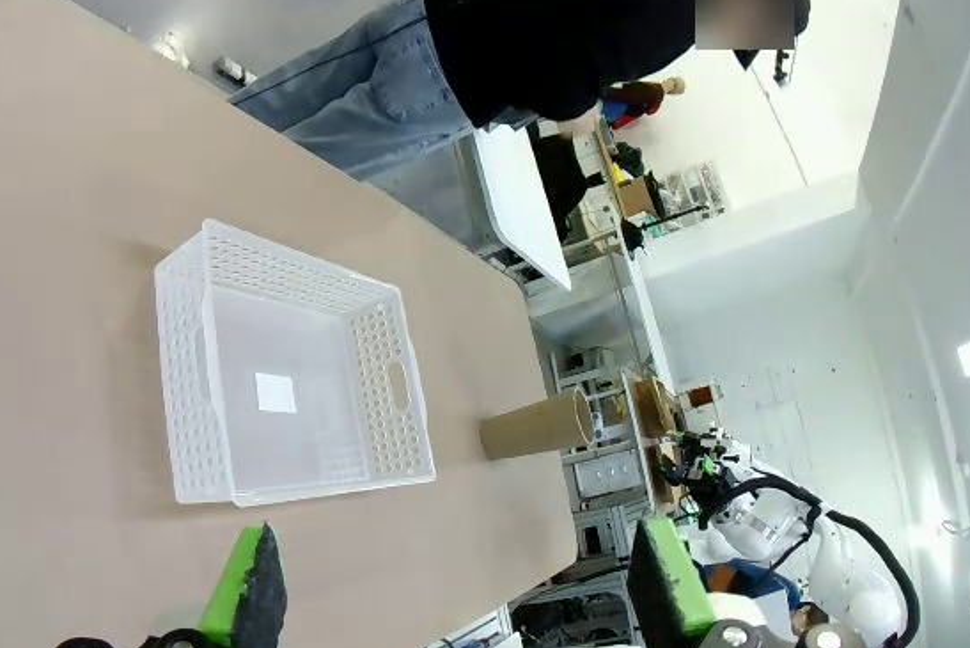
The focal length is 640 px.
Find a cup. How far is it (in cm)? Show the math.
Location: (536, 426)
Opposite edges: (480, 442), (591, 415)
Span in the image = √((591 - 480)² + (442 - 415)²) = 114 px
Physical span ≈ 17.1 cm
Depth = focal length × physical span / span in the image = 640 × 17.1 / 114 = 96.0 cm
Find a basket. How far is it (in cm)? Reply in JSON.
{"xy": [293, 366], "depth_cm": 61.7}
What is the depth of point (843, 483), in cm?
425.7
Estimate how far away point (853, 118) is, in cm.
370.1
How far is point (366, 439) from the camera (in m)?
0.688
